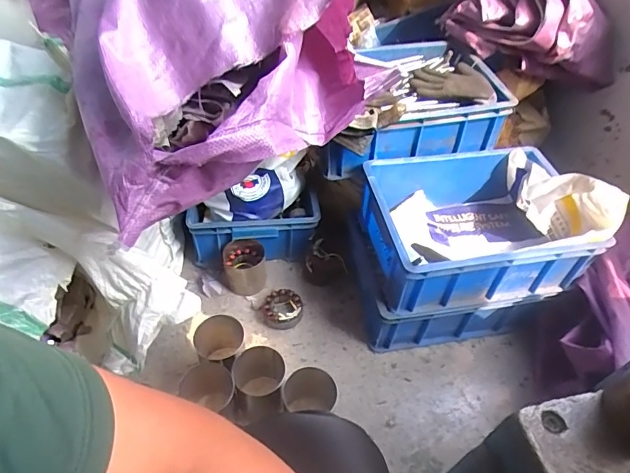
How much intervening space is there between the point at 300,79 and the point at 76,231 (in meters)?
0.424

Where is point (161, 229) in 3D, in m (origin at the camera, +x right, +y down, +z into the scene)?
(-0.327, -0.016, 0.948)

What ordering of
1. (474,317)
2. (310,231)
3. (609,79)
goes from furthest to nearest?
(609,79) → (310,231) → (474,317)

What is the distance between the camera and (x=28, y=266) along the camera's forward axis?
28.60 inches

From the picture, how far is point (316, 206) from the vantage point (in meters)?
1.015

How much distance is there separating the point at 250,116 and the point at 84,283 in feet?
1.460

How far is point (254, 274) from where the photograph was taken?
995 mm

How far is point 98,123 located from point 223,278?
550mm

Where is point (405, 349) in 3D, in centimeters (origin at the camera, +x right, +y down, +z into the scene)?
(19.0, 23.8, 93.8)

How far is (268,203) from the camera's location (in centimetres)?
97.0

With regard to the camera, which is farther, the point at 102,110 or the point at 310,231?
the point at 310,231

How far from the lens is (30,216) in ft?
2.322

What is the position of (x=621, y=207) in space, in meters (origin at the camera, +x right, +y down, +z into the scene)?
(0.536, -0.050, 0.778)

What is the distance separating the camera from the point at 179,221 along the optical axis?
3.335 feet

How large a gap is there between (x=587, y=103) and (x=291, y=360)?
0.996 meters

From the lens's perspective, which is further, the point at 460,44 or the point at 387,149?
the point at 460,44

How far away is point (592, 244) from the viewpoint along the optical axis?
785mm

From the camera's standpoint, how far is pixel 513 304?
892mm

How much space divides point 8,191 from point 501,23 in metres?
0.995

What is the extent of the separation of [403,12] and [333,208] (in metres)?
0.676

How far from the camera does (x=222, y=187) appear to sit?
0.542m

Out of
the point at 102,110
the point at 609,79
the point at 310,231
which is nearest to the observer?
the point at 102,110
